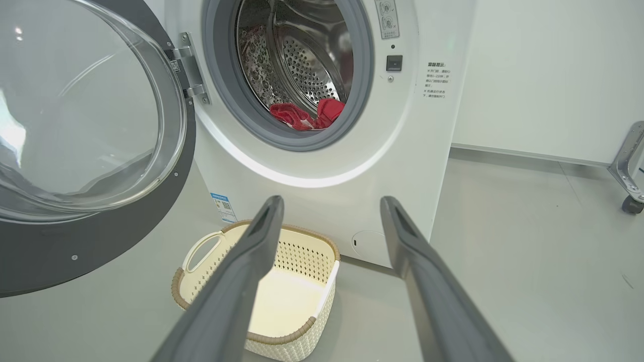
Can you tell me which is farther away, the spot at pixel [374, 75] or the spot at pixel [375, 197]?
spot at pixel [375, 197]

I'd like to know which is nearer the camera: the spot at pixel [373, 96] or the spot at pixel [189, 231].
spot at pixel [373, 96]

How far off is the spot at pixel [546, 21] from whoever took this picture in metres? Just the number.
0.672

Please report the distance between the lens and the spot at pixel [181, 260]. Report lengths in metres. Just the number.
0.631

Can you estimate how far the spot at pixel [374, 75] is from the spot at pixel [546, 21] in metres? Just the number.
0.686

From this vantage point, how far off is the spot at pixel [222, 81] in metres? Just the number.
0.492

